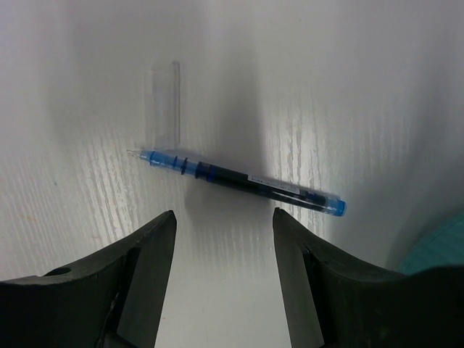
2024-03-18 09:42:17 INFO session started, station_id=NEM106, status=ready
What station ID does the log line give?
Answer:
The log line gives the station ID as NEM106.
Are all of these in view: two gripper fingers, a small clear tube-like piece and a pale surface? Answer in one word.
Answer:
Yes
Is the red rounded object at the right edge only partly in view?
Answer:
The rounded object at the right edge is partly in view, but it is teal, not red.
fingers to the slim blue-and-black plastic pen at x=239, y=183 how far
Answer:
1.9 centimeters
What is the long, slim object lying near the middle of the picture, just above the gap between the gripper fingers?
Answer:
a blue and black pen
